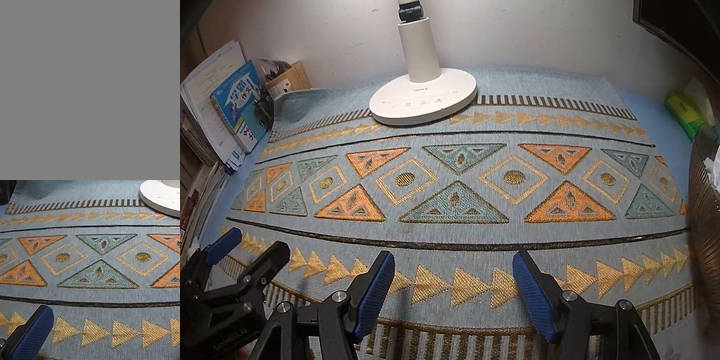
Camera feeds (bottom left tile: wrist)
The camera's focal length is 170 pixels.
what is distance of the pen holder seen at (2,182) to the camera Approx. 34.0 centimeters
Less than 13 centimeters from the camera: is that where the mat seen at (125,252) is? No
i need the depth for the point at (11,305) Approx. 18.0 centimeters
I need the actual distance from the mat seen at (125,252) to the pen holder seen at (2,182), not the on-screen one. Approx. 34.7 centimeters
